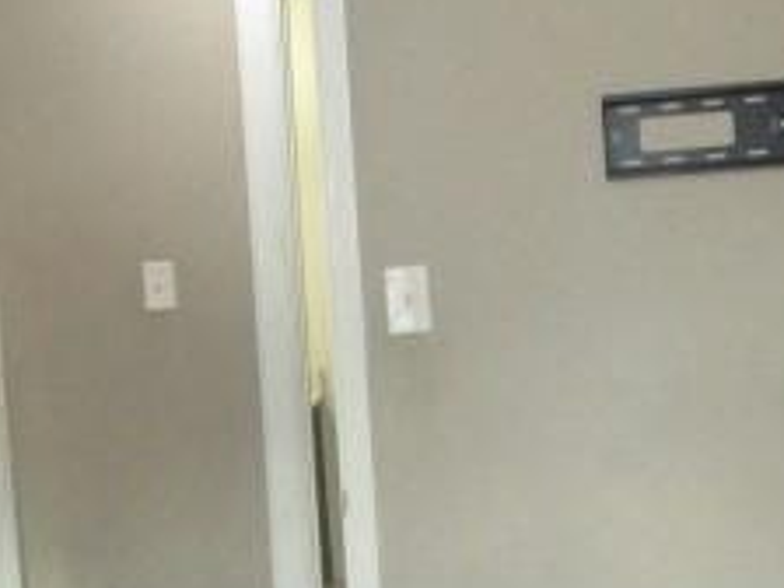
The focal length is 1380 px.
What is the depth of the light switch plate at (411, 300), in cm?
247.3
